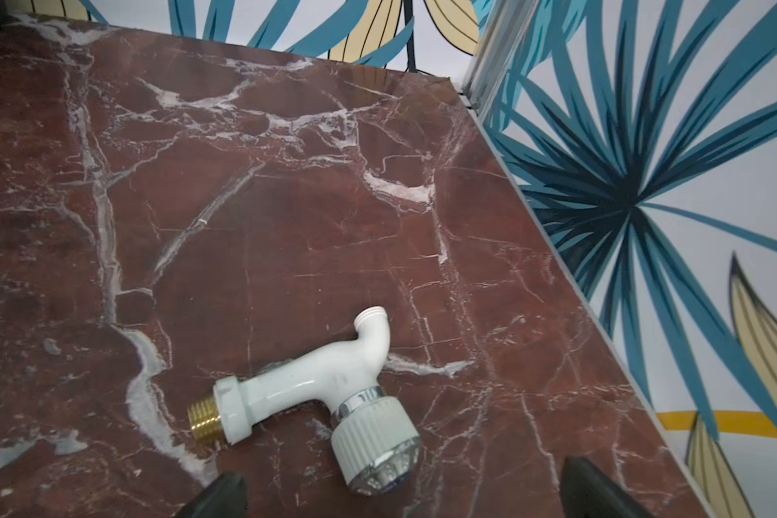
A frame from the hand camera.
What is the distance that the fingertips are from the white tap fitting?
8.0 centimeters
